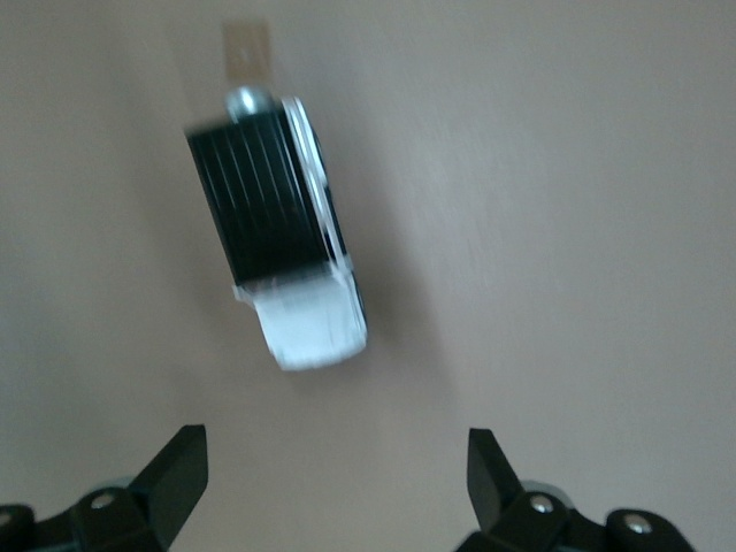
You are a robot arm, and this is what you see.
<question>How far must the arm move sideways so the gripper is aligned with the jeep, in centimeters?</question>
<answer>left by 2.5</answer>
<question>Distance the end effector must still advance to come level with the jeep, in centimeters? Number only.</question>
<answer>2.9</answer>
<question>Going by the picture from the wrist, should the gripper shift up or shift down to point at the jeep?</question>
<answer>up</answer>
